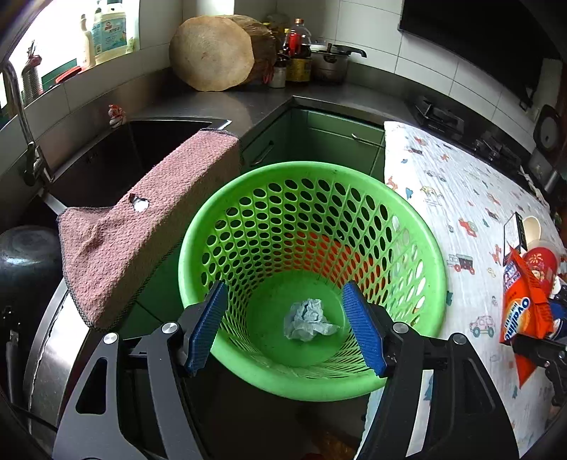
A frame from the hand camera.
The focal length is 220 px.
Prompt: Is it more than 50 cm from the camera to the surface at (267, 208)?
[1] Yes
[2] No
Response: [2]

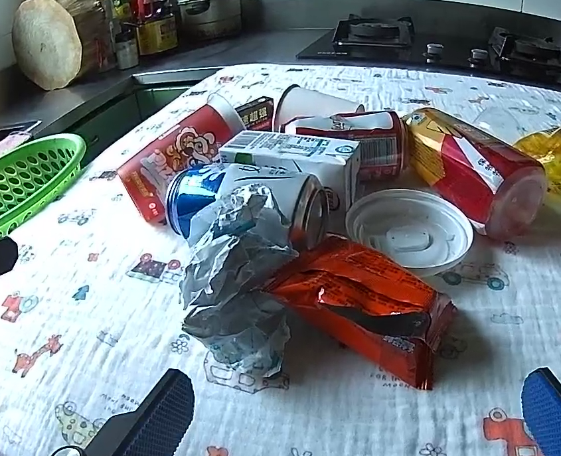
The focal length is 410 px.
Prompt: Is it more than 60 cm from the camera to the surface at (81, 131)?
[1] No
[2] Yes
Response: [2]

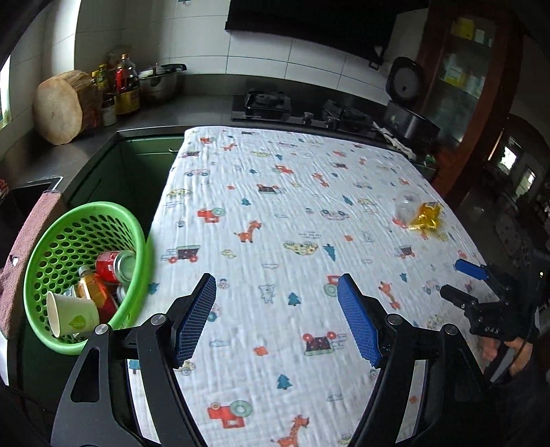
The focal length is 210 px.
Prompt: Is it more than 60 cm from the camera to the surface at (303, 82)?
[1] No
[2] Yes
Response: [2]

